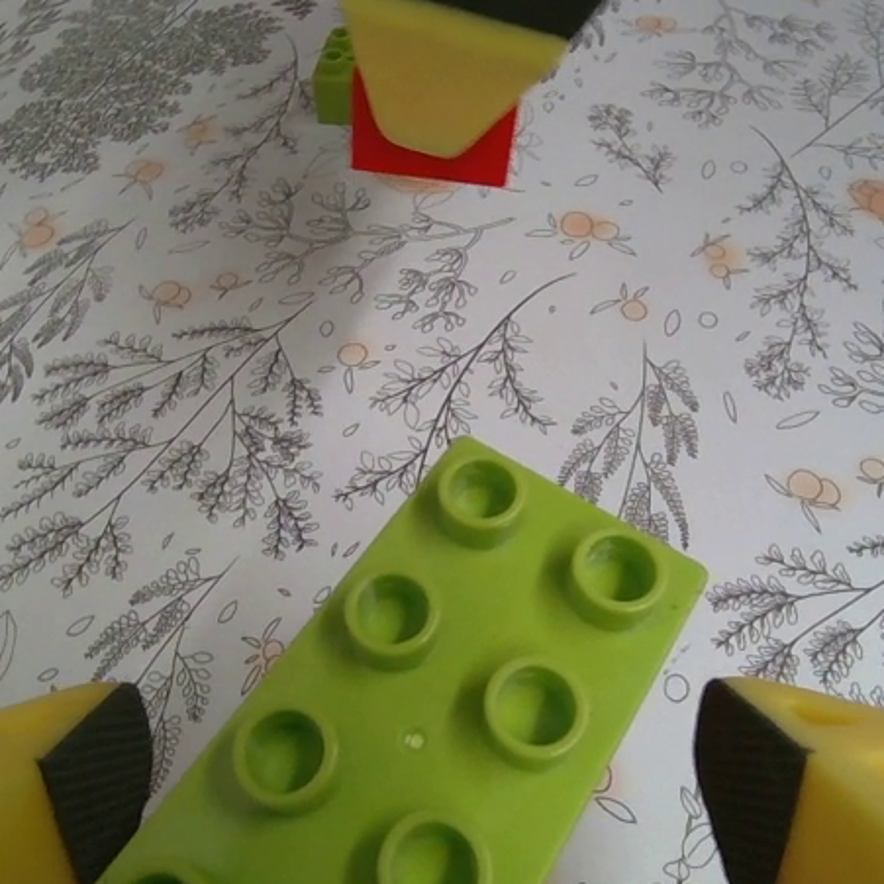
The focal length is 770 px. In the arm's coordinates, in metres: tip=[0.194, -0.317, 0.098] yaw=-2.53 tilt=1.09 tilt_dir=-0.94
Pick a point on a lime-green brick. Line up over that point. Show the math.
Lime-green brick: pixel (442, 751)
Going straight down, the gripper lands at: (421, 717)
Gap right in the image ≈ 0.003 m
Gap up in the image ≈ -0.010 m
Image right, in the arm's axes = (cos(yaw), sin(yaw)) = (cos(-2.53), sin(-2.53)) = (-0.819, -0.574)
Image up, in the arm's axes = (-sin(yaw), cos(yaw)) = (0.574, -0.819)
Move = gap right · image right + gap up · image up = 0.003 · (-0.819, -0.574) + (-0.010) · (0.574, -0.819) = (-0.008, 0.006) m
New position = tip + move = (0.194, -0.317) + (-0.008, 0.006) = (0.186, -0.311) m
Length of the move = √((-0.008)² + 0.006²) = 0.010 m
Lined up before moving (within 0.02 m)? 0.010 < 0.02, so yes
